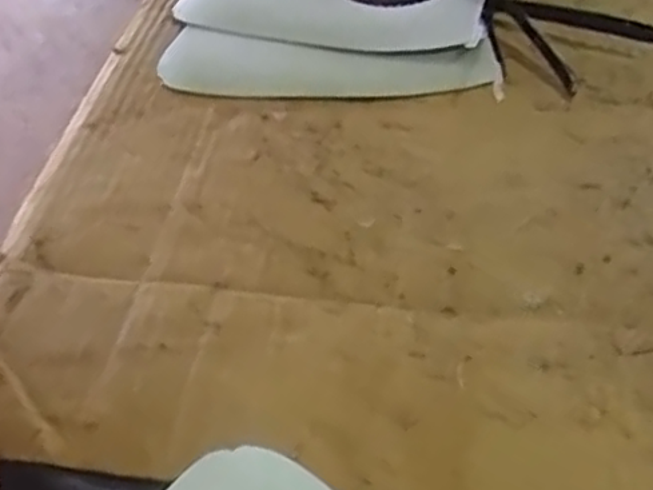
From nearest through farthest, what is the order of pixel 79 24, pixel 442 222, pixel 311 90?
1. pixel 442 222
2. pixel 311 90
3. pixel 79 24

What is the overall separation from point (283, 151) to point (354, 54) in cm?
7.9

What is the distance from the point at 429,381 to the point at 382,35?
21.3cm

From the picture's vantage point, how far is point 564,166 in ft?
1.186

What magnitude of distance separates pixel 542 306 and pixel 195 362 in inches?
5.11

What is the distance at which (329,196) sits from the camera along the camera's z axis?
354 millimetres

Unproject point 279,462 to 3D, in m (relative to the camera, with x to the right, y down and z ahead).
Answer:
(-0.015, 0.069, 0.262)

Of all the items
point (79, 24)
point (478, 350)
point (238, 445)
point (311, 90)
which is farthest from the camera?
point (79, 24)

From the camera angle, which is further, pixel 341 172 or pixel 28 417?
pixel 341 172

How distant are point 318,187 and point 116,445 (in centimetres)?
14.3

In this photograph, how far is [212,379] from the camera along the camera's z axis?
0.287m

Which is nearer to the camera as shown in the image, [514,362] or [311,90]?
[514,362]

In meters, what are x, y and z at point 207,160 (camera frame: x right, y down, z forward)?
(-0.054, -0.038, 0.369)

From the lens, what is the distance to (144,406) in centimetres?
28.0

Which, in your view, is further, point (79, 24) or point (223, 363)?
point (79, 24)

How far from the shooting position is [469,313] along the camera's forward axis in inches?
12.01

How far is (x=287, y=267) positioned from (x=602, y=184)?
14.1cm

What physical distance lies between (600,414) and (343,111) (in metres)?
0.190

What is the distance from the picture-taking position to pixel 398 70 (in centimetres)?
41.5

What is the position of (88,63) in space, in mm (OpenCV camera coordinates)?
(-490, -375, 1679)

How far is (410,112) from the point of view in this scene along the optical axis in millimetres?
397

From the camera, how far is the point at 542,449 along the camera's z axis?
0.879 feet

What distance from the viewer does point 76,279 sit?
0.321 metres
